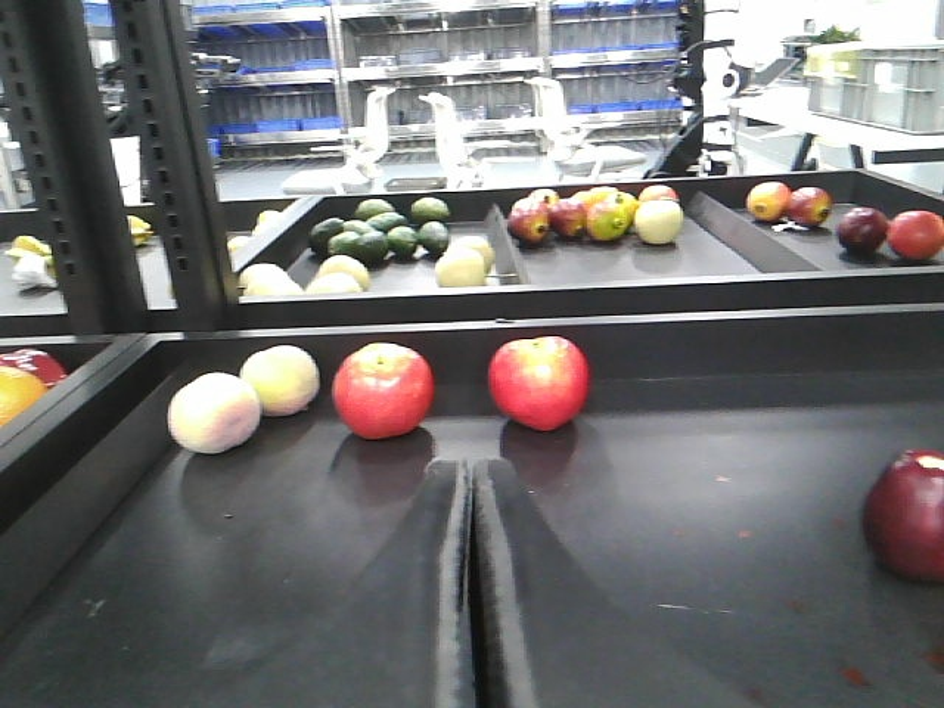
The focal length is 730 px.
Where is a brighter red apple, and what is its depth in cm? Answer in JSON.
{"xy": [539, 376], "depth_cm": 69.1}
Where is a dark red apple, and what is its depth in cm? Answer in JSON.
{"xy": [903, 516], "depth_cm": 47.6}
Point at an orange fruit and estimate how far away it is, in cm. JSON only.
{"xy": [24, 390], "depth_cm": 72.2}
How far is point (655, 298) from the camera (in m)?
0.902
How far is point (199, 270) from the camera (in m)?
0.838
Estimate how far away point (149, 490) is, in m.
0.667
